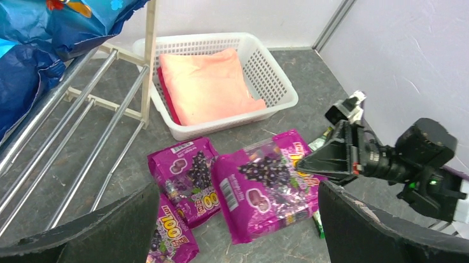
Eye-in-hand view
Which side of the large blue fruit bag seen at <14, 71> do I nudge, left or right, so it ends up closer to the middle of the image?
Left
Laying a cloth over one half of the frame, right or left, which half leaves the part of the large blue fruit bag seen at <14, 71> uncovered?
Right
